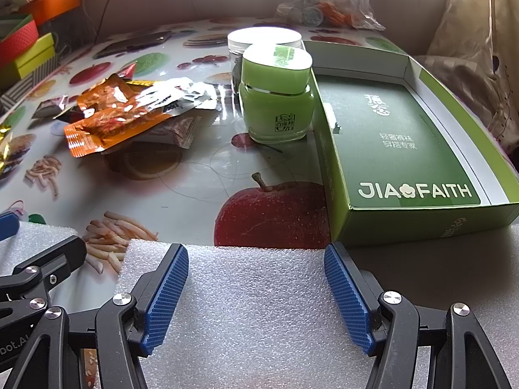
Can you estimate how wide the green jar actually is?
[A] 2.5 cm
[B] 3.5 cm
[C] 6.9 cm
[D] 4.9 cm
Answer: [D]
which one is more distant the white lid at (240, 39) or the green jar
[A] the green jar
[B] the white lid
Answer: [B]
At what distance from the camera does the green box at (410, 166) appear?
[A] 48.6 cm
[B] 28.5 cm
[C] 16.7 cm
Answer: [C]
